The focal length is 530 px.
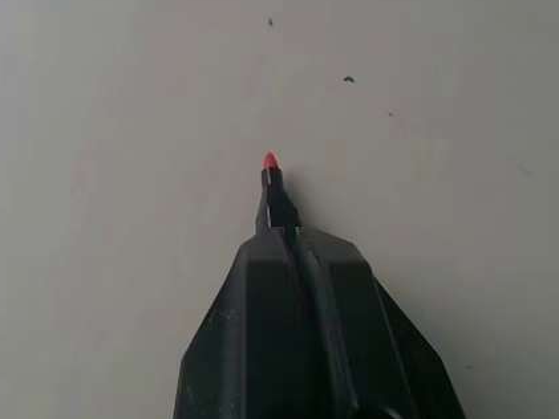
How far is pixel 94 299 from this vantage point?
112mm

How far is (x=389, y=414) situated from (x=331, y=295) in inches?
0.69

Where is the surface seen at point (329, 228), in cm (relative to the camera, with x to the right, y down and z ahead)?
(1.1, 0.4, 11.7)

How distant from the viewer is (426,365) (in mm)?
65

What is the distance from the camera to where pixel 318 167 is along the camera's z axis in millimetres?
127

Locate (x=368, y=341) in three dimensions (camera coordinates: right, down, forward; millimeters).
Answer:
(11, 16, 64)

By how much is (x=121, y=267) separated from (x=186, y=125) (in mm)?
43

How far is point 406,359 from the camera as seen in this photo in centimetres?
6.5

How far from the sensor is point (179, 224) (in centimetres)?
12.1

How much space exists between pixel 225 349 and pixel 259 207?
0.186 ft

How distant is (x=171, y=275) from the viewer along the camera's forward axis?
0.114 meters

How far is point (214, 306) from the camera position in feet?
0.234

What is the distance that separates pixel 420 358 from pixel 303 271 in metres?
0.021

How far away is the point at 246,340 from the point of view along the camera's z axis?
0.063 meters

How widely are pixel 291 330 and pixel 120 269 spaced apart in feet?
0.204

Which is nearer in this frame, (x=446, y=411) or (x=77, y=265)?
(x=446, y=411)

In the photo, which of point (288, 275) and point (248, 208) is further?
point (248, 208)

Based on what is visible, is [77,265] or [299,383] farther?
[77,265]

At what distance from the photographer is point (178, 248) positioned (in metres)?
0.117

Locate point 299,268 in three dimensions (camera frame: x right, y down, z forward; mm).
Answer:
(3, 9, 79)
